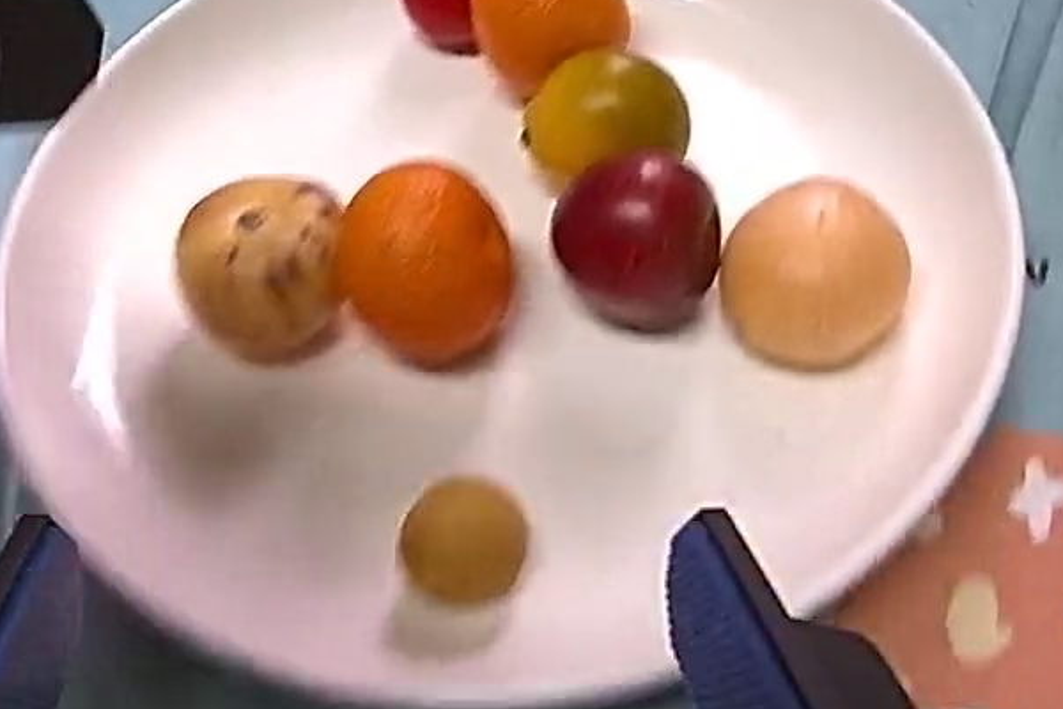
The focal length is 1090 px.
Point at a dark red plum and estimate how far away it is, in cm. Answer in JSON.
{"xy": [636, 240], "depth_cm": 23.3}
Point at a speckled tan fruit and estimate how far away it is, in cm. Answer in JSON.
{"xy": [259, 266], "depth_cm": 24.8}
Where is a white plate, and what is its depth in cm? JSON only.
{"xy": [911, 89], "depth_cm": 26.0}
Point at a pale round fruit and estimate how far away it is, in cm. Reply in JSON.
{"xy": [814, 272], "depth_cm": 22.4}
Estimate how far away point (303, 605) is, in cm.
21.8
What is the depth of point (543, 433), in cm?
24.2
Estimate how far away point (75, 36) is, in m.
0.14
